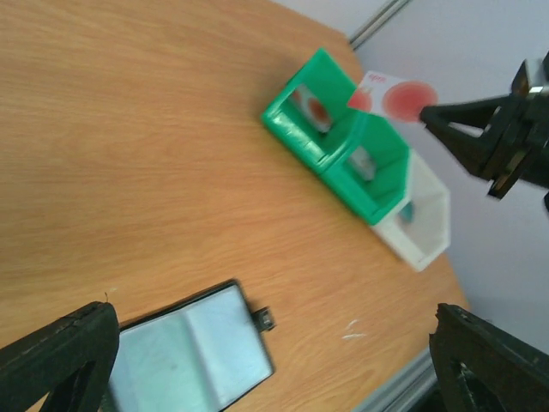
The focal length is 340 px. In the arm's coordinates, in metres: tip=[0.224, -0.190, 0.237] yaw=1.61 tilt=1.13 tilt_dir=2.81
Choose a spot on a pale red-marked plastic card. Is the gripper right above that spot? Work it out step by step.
Pale red-marked plastic card: pixel (382, 94)
Spot straight below the gripper: (89, 372)
Error right in the picture ≈ 0.178 m
Error up in the picture ≈ 0.269 m
Picture right, in the arm's axes = (cos(yaw), sin(yaw)) = (cos(1.61), sin(1.61)) = (-0.039, 0.999)
Picture up, in the arm's axes = (-sin(yaw), cos(yaw)) = (-0.999, -0.039)
Move = error right · picture right + error up · picture up = 0.178 · (-0.039, 0.999) + 0.269 · (-0.999, -0.039) = (-0.276, 0.167) m
New position = tip + move = (0.224, -0.190) + (-0.276, 0.167) = (-0.052, -0.023) m
Length of the move = √((-0.276)² + 0.167²) = 0.323 m
Lined up (within 0.02 m)? 0.323 ≥ 0.02, so no
